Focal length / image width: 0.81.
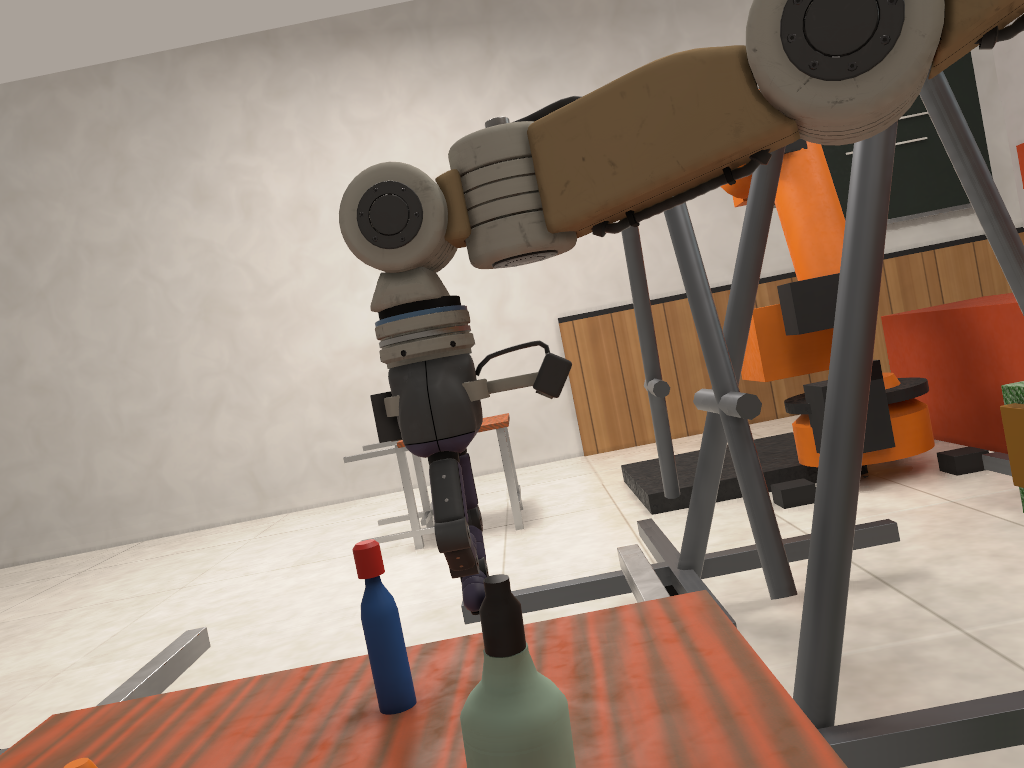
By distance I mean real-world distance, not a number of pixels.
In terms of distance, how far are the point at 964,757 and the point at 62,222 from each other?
26.749 feet

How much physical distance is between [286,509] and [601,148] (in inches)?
304.70

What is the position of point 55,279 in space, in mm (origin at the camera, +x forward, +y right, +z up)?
(7722, -4233, 969)

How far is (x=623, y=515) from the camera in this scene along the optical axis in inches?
192.06

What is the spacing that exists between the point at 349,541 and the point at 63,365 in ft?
12.655

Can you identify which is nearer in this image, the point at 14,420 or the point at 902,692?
the point at 902,692

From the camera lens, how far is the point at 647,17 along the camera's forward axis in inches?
299.08

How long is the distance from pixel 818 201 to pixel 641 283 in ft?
8.159

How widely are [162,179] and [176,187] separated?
14.8 cm

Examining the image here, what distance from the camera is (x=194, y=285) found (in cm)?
771.4

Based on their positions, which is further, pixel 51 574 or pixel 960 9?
pixel 51 574

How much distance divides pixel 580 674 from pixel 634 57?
300.41 inches

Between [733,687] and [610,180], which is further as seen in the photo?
[733,687]

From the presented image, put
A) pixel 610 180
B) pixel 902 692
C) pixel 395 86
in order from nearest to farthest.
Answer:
pixel 610 180, pixel 902 692, pixel 395 86

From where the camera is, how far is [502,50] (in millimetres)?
7617

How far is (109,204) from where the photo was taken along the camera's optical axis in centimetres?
769.3

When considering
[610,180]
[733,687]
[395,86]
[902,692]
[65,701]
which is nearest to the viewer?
[610,180]

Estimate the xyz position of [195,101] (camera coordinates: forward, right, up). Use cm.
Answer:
(765.4, -290.9, 259.6)

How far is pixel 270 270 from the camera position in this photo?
7.704 metres

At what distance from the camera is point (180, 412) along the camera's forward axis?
7.758 metres

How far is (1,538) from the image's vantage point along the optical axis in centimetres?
781.2

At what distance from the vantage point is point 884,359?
764.2 cm

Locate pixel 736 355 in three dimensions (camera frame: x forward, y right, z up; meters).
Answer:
(2.780, 0.749, 0.095)
